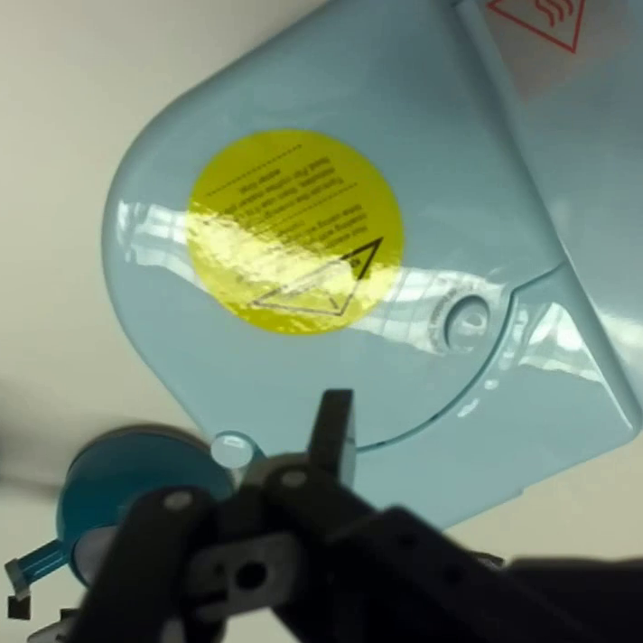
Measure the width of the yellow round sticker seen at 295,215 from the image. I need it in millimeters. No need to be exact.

About 64 mm across.

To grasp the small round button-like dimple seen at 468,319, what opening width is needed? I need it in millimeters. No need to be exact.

I'd estimate 14 mm.

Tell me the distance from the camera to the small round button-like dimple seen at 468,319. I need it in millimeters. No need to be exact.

Looks like 212 mm.

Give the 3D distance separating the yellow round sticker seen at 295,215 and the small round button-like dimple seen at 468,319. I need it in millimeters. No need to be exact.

The distance is about 63 mm.

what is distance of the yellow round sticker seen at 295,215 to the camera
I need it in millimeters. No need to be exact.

195 mm or so.

